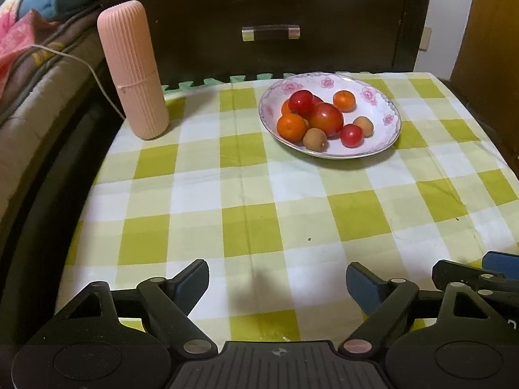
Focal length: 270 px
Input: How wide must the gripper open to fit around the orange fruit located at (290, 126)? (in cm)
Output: 3.3 cm
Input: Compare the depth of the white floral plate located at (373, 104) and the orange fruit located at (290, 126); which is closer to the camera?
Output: Looks like the orange fruit.
